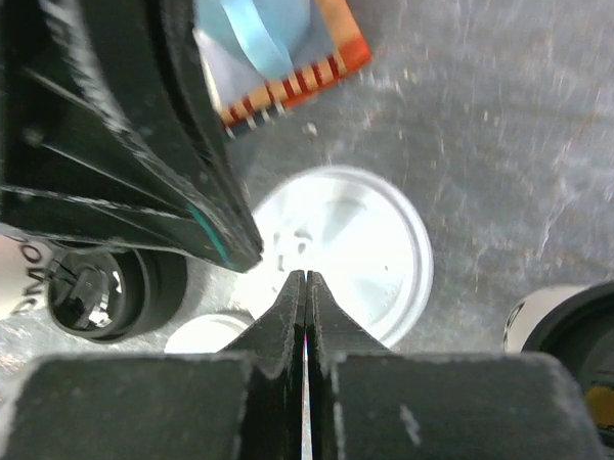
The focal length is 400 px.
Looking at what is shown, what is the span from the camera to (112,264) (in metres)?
0.26

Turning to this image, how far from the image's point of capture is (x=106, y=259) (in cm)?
26.4

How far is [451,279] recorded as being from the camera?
259 mm

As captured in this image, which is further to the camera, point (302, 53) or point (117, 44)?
point (302, 53)

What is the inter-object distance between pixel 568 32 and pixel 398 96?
11.0 centimetres

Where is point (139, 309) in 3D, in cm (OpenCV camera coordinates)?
(-11.3, 5.4, 27.2)

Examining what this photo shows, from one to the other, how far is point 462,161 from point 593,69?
0.10m

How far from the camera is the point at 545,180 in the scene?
9.69 inches

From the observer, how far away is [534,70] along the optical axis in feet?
0.82

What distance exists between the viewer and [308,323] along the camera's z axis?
0.318 ft

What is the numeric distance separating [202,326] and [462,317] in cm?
17.6

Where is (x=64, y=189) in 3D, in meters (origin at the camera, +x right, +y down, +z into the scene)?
(-0.064, -0.011, 0.105)

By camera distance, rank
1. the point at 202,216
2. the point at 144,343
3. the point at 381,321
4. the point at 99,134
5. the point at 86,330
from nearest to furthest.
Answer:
the point at 99,134
the point at 202,216
the point at 381,321
the point at 86,330
the point at 144,343

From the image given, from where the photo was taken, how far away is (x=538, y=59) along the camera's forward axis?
251 mm

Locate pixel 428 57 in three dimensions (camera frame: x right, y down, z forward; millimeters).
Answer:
(83, -118, 270)

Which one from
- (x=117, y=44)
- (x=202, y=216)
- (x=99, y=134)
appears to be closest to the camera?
(x=117, y=44)

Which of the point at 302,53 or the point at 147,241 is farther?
the point at 302,53

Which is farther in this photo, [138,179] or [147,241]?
[147,241]

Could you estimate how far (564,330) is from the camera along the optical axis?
144 millimetres

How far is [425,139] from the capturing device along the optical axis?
0.27 m

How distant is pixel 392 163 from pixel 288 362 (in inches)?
8.73

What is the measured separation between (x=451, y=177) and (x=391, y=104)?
0.214 ft

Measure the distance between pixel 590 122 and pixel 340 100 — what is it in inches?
6.28
